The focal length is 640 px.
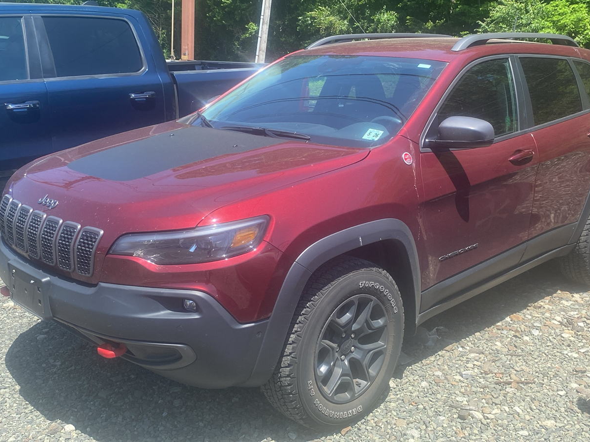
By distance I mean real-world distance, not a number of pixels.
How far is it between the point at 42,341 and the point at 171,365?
1.51 metres

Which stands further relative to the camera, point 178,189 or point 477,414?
point 477,414

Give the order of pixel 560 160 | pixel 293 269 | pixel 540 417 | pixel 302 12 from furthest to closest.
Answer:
pixel 302 12 > pixel 560 160 > pixel 540 417 > pixel 293 269

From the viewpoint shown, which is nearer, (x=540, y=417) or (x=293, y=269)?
(x=293, y=269)

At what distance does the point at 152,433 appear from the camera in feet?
9.48

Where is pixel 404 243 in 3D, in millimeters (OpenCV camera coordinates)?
(507, 104, 2935)

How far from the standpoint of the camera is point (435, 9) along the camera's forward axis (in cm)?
2456

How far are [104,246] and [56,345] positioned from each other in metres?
1.44

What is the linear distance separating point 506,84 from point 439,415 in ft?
6.31

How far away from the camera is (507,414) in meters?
3.10

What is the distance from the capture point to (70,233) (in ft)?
8.50

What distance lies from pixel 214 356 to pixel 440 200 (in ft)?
4.54

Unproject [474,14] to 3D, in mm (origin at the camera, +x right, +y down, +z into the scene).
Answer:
(6447, -7398, 22677)

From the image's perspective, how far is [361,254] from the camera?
297 cm

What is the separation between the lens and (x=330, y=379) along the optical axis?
2817 millimetres

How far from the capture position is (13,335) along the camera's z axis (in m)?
3.75

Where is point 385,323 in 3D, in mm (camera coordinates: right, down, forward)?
(422, 481, 2966)

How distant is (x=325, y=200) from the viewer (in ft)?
8.69

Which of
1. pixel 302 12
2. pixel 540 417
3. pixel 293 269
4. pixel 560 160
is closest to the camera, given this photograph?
pixel 293 269

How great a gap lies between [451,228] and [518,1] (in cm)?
1850

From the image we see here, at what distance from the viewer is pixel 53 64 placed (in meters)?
5.25

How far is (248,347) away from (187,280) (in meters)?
0.36

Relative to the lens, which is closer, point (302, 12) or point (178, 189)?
point (178, 189)
